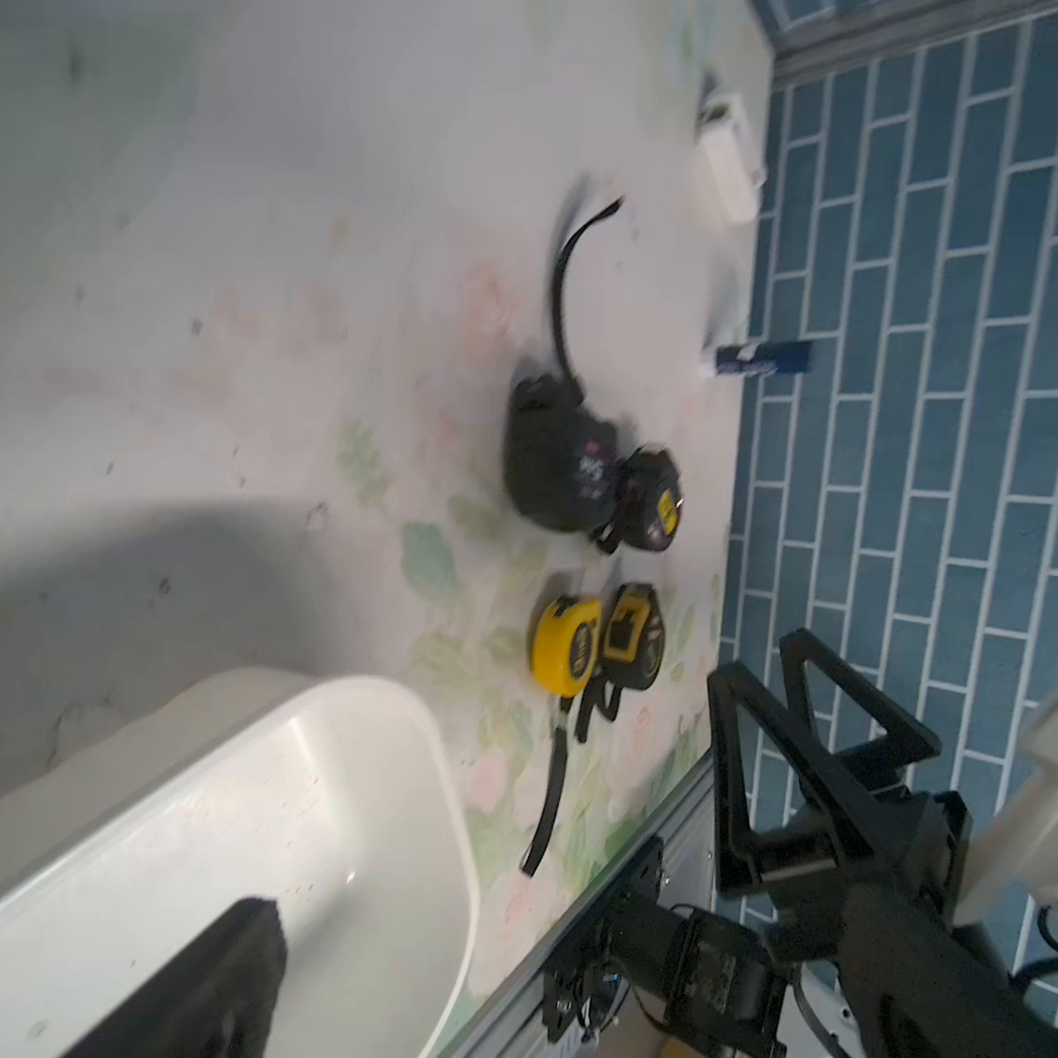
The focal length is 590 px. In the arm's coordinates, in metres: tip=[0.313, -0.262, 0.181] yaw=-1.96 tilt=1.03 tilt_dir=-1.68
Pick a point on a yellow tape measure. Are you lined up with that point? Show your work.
Yellow tape measure: pixel (563, 642)
Spot straight below the gripper: (104, 676)
Gap right in the picture: about 0.223 m
Gap up in the picture: about -0.054 m (as if seen from straight overhead; perspective puts the point's pixel above the landing spot)
Picture right, in the arm's axes = (cos(yaw), sin(yaw)) = (cos(-1.96), sin(-1.96)) = (-0.379, -0.925)
Picture up, in the arm's axes = (-sin(yaw), cos(yaw)) = (0.925, -0.379)
Move = gap right * picture right + gap up * picture up = 0.223 * (-0.379, -0.925) + (-0.054) * (0.925, -0.379) = (-0.134, -0.186) m
Goal = tip + move = (0.313, -0.262) + (-0.134, -0.186) = (0.179, -0.448) m
Distance to move = sqrt((-0.134)^2 + (-0.186)^2) = 0.229 m
Lined up (within 0.02 m)? 0.229 >= 0.02, so no
